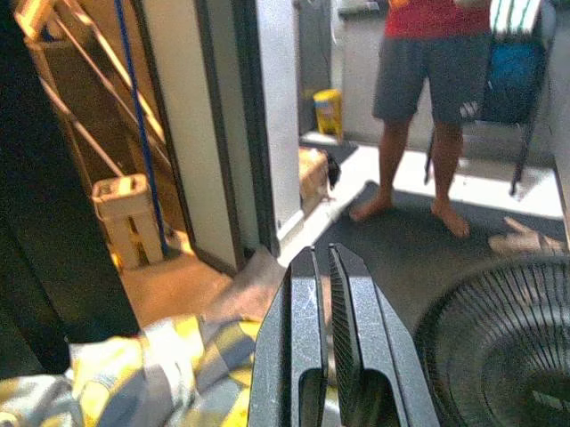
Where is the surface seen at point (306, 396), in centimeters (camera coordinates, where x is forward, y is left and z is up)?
(6.6, -0.4, -3.5)

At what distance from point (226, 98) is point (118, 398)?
0.768 meters

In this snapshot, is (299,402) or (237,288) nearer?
(299,402)

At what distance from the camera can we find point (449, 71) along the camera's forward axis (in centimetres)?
106.5

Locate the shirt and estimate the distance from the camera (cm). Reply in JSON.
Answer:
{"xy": [152, 374], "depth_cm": 33.3}

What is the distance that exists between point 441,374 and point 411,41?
963 mm

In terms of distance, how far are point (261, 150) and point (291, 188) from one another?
206mm

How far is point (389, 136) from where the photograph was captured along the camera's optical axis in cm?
125.4

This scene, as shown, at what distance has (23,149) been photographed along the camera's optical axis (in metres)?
0.370

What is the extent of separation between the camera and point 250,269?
114.9 cm

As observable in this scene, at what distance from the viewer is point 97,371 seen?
1.157ft

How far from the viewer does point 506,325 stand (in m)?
0.410

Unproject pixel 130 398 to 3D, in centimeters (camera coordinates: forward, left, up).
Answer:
(31.8, 13.7, -16.8)

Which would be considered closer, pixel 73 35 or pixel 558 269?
pixel 558 269

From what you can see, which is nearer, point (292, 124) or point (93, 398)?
point (93, 398)

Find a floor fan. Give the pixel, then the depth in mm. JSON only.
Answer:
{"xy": [508, 338], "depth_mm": 410}

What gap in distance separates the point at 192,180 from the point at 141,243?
382 millimetres

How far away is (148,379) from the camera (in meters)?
0.330

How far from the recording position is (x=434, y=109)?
1165 millimetres
